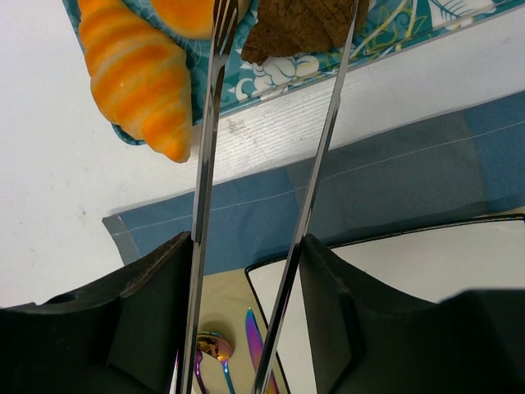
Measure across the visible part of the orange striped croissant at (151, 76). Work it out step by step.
Physical size ≈ 7.3 cm
Edges: (91, 89), (187, 69)
Size in the image = √((187 − 91)² + (89 − 69)²) = 98 px
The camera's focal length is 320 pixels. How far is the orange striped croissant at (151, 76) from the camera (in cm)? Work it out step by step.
Depth = focal length × physical size ÷ size in the image = 320 × 7.3 ÷ 98 = 23.8 cm
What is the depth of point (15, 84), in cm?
31.9
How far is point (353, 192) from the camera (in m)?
0.260
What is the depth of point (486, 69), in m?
0.219
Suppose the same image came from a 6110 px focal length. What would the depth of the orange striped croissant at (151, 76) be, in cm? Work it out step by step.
Depth = focal length × physical size ÷ size in the image = 6110 × 7.3 ÷ 98 = 455.1 cm
